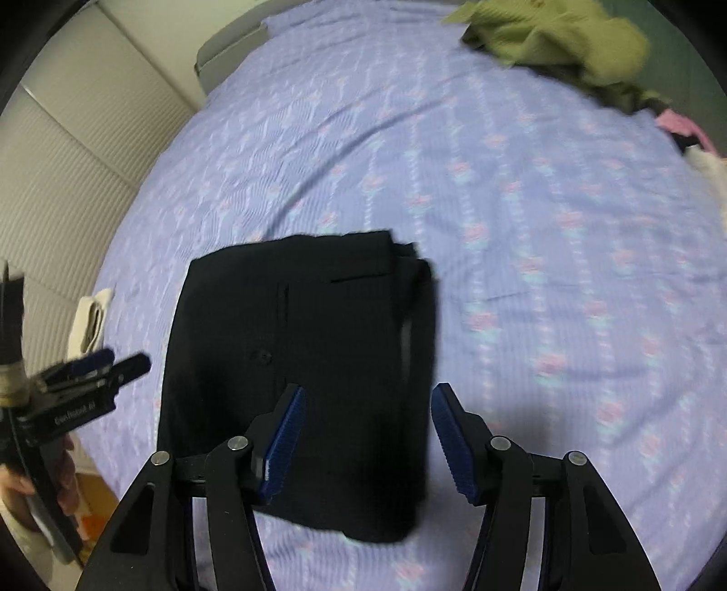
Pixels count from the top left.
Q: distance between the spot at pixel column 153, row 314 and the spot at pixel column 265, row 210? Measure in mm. roughly 272 mm
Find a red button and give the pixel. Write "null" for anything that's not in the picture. null
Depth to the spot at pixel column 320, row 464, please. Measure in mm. roughly 193 mm
